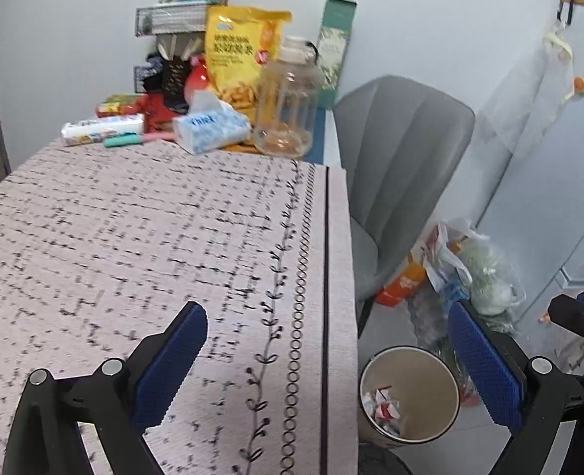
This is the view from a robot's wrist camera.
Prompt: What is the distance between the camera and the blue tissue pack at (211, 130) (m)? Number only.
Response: 0.532

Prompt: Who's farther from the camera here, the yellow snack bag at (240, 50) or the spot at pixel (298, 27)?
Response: spot at pixel (298, 27)

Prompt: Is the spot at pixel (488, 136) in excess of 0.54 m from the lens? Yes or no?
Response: yes

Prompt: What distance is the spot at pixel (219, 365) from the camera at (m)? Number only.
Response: 0.256

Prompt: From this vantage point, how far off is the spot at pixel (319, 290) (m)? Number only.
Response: 0.341

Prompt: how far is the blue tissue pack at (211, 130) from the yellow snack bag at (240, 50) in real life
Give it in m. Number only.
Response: 0.240

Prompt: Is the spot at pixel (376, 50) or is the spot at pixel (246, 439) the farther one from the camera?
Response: spot at pixel (376, 50)

